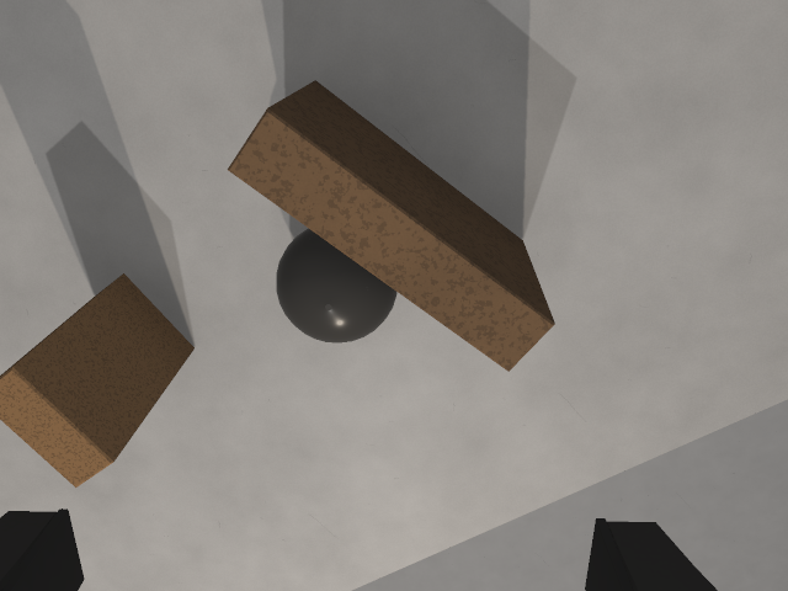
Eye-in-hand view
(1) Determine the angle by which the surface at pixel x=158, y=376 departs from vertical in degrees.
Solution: 0
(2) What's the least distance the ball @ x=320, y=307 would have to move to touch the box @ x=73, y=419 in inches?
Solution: 3
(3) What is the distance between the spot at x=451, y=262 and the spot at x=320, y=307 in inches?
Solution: 3
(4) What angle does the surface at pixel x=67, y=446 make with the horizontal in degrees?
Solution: 0
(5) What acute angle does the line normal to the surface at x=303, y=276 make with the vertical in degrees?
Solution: 36
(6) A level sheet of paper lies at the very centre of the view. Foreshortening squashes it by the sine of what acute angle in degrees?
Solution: 67
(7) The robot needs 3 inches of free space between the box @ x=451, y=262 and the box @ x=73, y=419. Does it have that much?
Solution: yep
